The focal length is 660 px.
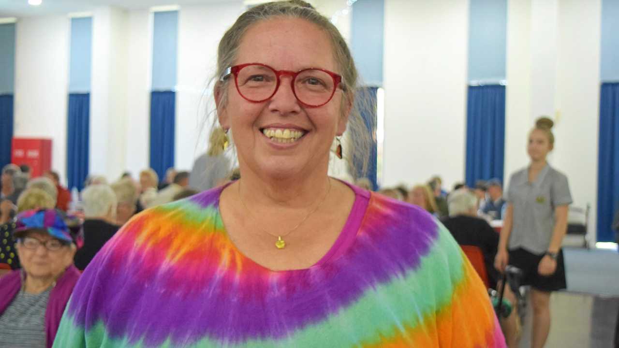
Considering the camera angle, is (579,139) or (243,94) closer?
(243,94)

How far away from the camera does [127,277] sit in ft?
3.79

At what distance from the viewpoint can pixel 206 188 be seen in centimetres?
381

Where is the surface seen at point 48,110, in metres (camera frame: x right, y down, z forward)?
(-6.06, -1.48, 15.30)

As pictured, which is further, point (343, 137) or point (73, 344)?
point (343, 137)

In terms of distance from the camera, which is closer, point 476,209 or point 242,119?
point 242,119

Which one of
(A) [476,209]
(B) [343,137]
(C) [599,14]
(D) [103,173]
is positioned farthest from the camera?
(D) [103,173]

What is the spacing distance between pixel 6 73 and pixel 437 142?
10295 mm

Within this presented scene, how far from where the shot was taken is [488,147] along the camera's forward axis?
12430 mm

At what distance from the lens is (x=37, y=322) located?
2680mm

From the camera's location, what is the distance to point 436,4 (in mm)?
12602

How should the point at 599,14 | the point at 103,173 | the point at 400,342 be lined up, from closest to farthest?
the point at 400,342 < the point at 599,14 < the point at 103,173

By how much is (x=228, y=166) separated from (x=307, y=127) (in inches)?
41.2

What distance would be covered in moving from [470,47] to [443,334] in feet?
39.2

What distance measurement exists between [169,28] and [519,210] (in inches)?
451

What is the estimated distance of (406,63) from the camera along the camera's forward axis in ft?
41.8

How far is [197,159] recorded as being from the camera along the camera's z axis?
207 inches

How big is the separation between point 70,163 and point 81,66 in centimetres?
220

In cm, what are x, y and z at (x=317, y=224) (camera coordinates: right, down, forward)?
(2, 9, 122)

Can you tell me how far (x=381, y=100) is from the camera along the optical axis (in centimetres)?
1289

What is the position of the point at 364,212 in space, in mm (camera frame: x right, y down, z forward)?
(102, 71, 1225)

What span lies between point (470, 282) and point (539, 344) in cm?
357

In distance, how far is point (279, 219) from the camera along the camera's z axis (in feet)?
4.04
